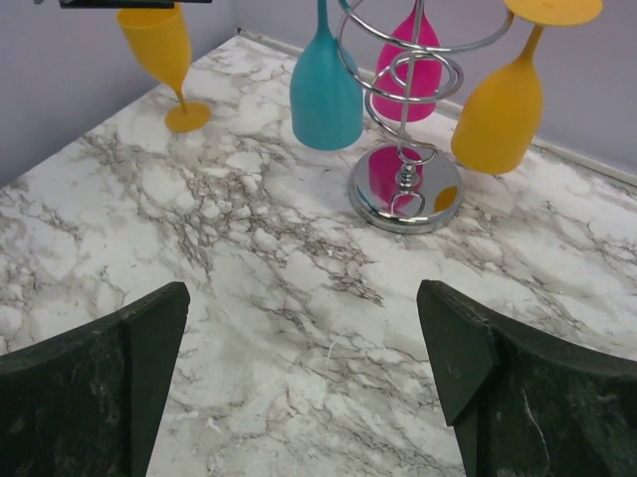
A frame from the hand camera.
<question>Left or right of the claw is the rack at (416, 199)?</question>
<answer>My answer: right.</answer>
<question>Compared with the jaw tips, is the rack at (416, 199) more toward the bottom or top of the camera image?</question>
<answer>The rack at (416, 199) is closer to the top edge than the jaw tips.</answer>
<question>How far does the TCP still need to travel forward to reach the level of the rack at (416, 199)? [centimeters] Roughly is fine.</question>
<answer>Still 27 centimeters.</answer>
